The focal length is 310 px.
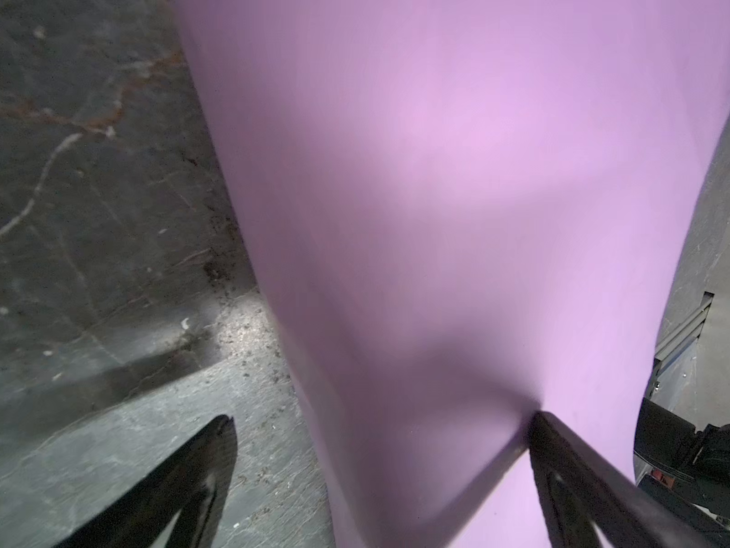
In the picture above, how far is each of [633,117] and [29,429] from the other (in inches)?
6.95

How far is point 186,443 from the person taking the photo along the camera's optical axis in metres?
0.091

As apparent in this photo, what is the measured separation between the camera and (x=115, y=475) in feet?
0.370

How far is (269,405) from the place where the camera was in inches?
5.25

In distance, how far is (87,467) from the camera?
108mm

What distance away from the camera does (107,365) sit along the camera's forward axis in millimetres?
101

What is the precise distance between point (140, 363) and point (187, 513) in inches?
1.76

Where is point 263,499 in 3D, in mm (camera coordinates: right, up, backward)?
(-46, -95, -147)

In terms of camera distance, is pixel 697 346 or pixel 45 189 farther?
pixel 697 346

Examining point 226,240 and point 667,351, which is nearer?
point 226,240

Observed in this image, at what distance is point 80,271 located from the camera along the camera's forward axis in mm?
91

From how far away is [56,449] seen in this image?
4.02 inches

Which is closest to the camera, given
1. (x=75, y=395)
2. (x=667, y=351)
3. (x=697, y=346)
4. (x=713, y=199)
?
(x=75, y=395)

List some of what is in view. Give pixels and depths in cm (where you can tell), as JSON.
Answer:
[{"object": "worktop", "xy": [87, 238], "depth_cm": 8.9}, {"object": "lilac paper", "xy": [443, 190]}]

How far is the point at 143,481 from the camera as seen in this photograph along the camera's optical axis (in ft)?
0.258

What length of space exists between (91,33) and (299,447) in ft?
0.502

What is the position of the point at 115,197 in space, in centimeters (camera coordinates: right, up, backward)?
(-6.9, 2.0, -8.9)

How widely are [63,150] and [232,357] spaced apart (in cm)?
7.5
